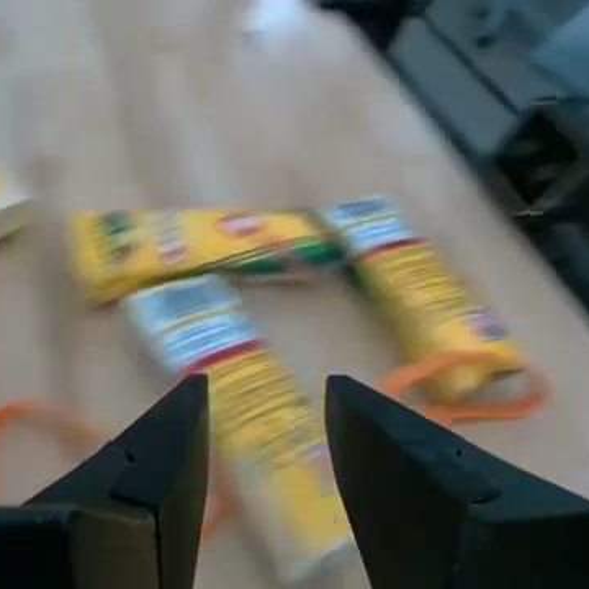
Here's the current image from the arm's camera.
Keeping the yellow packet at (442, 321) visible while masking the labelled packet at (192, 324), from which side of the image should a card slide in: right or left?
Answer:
left
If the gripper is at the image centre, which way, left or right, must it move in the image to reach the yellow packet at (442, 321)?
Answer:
right
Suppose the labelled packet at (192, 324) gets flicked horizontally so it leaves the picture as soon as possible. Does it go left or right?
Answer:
left
